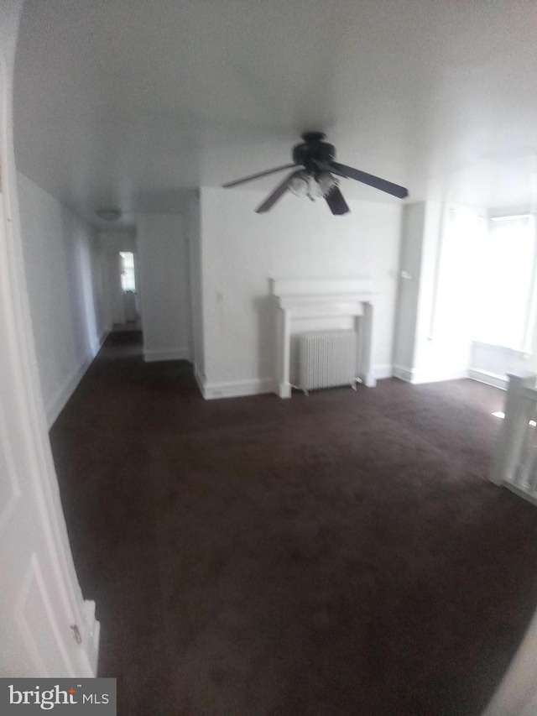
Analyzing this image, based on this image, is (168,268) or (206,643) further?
(168,268)

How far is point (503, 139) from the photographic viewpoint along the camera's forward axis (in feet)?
7.55

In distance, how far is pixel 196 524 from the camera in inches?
86.4

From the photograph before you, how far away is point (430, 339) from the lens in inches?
192

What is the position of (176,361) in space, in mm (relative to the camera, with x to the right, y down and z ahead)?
(-1488, 54, 5832)

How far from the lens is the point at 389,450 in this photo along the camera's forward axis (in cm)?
312

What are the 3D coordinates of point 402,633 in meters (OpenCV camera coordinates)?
(0.58, 1.19, 1.56)

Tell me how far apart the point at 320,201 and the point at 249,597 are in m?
4.02

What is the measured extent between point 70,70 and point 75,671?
2267 mm

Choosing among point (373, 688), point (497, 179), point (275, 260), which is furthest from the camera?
point (275, 260)

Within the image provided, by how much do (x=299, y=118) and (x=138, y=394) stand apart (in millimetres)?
3471

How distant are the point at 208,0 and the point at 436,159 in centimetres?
221

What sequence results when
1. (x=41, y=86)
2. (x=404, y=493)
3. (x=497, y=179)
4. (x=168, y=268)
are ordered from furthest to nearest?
(x=168, y=268) → (x=497, y=179) → (x=404, y=493) → (x=41, y=86)

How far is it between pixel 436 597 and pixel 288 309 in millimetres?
3105

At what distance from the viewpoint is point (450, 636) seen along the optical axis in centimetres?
155

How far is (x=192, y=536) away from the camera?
209 cm

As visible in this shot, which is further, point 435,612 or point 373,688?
point 435,612

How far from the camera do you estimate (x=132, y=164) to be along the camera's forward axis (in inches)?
113

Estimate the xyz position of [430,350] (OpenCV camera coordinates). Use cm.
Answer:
(223, -10, 495)

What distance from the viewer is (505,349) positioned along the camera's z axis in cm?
471

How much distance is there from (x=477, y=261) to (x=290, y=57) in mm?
4553

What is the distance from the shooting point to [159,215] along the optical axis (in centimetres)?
533

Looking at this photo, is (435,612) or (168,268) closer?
(435,612)
